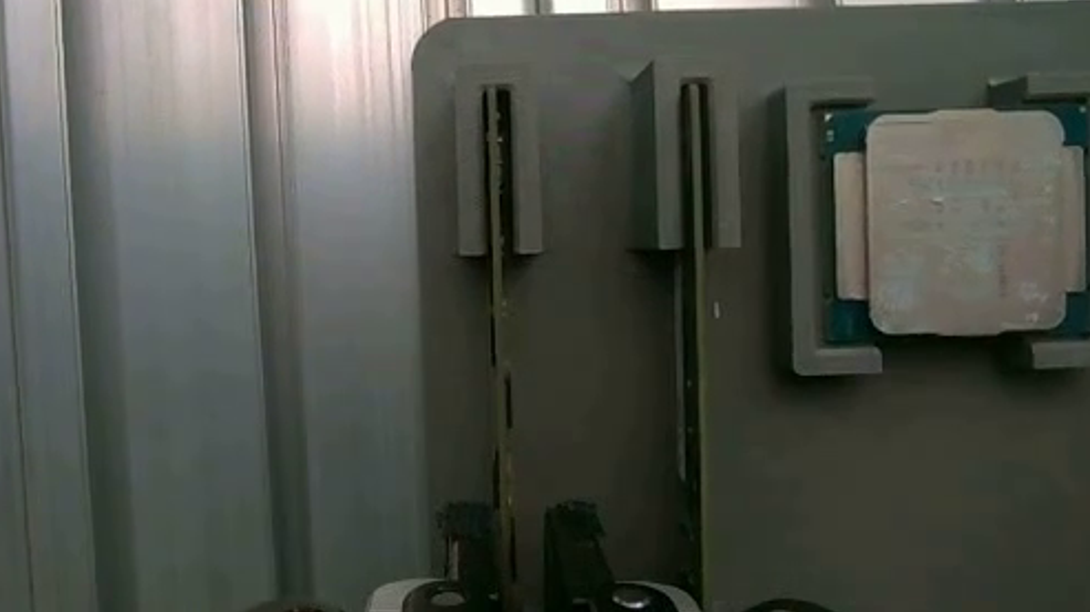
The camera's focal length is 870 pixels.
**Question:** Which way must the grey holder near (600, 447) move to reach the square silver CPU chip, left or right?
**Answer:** right

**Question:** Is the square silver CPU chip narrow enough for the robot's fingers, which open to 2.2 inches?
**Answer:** Yes.

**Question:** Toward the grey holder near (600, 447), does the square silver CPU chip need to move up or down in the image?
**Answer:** down

